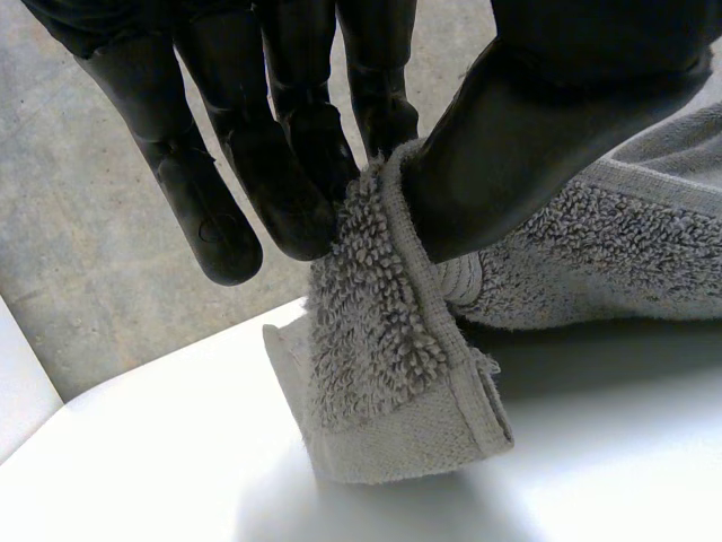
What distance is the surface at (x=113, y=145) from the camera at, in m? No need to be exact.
Roughly 0.54 metres from the viewpoint.
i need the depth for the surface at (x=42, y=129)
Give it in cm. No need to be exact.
Maybe 52 centimetres.
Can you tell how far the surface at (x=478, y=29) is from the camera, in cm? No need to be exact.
About 62 centimetres.
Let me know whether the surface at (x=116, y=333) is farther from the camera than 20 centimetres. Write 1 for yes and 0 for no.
1
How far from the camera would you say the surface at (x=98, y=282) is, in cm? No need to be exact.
The surface at (x=98, y=282) sits about 56 centimetres away.
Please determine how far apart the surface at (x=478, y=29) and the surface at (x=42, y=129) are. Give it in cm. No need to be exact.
~58 centimetres
